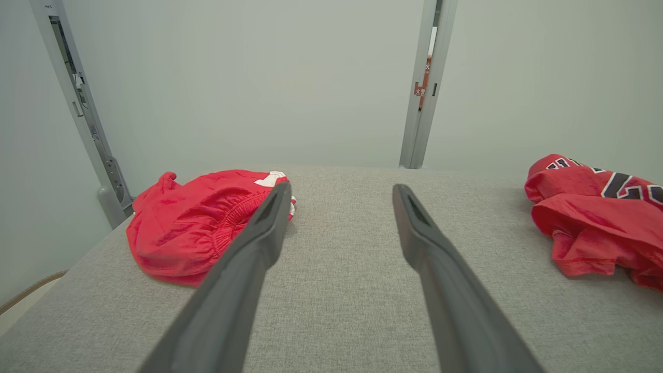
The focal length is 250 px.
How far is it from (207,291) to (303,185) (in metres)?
0.357

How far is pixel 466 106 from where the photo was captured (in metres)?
0.707

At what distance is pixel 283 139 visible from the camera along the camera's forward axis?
0.775m

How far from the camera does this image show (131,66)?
0.685 m

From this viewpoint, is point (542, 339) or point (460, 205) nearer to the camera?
point (542, 339)

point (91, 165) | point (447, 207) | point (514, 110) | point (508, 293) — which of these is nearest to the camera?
point (508, 293)

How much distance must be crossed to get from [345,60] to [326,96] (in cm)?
10.4

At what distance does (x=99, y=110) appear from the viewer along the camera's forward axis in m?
0.745

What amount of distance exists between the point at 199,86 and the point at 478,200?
744 millimetres

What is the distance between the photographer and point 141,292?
0.239m

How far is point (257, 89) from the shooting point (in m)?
0.709

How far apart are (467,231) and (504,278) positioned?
0.232 ft

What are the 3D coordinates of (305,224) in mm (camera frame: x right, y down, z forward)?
(-32, 58, 324)

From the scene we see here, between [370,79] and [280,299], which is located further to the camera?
[370,79]

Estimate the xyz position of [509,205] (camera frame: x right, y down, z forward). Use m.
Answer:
(0.270, 0.041, 0.372)

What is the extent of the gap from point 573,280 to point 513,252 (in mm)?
59

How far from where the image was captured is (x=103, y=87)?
2.338 ft

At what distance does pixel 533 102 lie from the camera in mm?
693

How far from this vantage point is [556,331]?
0.209 meters

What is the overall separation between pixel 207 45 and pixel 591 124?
1.121 metres

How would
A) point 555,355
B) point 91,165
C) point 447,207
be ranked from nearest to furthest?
point 555,355
point 447,207
point 91,165

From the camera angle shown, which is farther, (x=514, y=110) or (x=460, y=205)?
(x=514, y=110)

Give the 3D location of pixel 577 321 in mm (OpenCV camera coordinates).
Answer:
(226, 131, 215)
